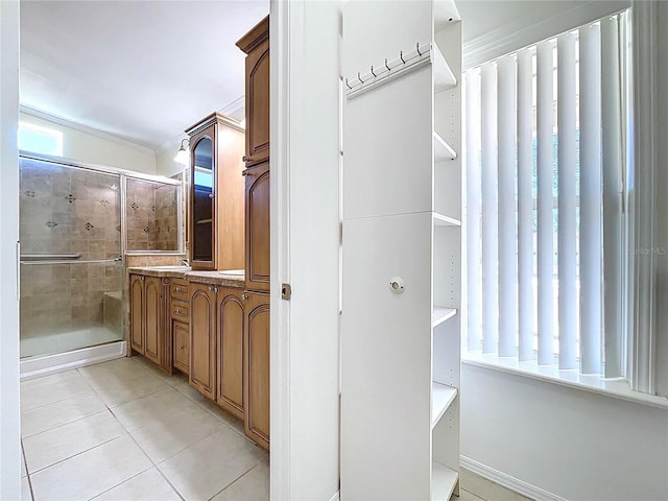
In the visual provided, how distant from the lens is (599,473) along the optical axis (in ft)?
3.73

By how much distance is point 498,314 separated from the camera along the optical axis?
141 cm

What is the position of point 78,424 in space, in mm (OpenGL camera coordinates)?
(-1630, -1110, -1742)

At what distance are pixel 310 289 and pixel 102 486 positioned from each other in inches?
55.3

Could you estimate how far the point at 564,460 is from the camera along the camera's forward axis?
3.96 ft

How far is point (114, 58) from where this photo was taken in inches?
83.9

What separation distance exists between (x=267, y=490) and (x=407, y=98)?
1.82 metres

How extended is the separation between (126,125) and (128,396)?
295 centimetres

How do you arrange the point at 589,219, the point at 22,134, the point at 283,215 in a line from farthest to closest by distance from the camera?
the point at 22,134 → the point at 589,219 → the point at 283,215

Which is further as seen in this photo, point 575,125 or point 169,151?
point 169,151

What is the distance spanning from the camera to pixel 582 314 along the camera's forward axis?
121cm

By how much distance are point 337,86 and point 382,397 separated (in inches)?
51.1

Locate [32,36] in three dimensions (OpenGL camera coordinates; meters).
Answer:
(-2.13, 1.52, -1.93)

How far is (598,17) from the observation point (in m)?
1.16

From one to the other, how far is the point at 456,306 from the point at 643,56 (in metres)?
1.22

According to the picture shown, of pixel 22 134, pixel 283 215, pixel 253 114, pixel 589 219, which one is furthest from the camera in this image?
pixel 22 134

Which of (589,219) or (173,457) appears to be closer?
(589,219)

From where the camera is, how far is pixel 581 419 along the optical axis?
1.17 m

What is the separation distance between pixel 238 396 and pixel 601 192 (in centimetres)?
206

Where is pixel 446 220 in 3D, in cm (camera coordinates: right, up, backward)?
(46, 12, -111)

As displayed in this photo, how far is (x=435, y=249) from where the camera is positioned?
1.39 meters

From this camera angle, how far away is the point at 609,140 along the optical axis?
3.79 ft

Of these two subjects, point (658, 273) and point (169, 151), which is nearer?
point (658, 273)
